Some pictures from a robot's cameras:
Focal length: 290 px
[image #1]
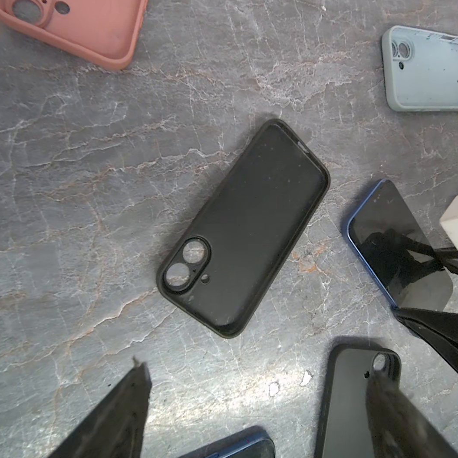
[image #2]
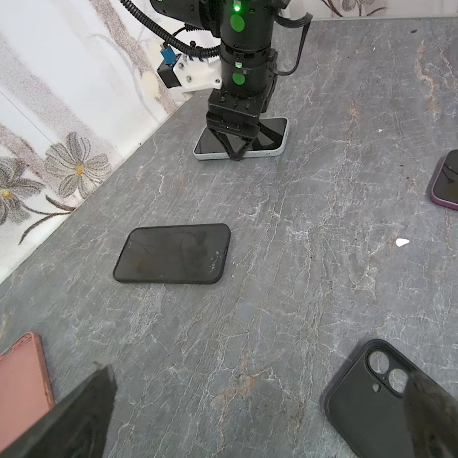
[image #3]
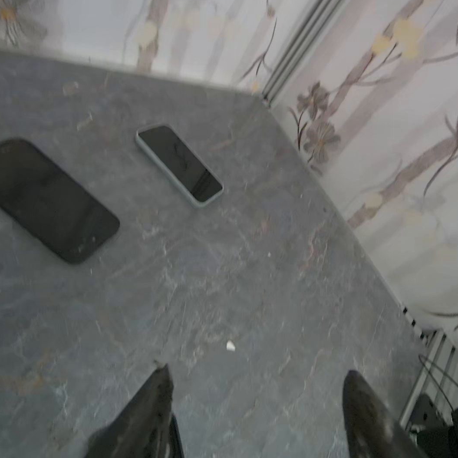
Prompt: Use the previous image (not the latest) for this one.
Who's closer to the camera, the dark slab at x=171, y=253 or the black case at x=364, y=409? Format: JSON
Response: {"result": "black case"}

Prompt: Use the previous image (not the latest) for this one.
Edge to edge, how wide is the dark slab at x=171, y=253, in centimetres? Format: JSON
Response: {"result_cm": 7.6}

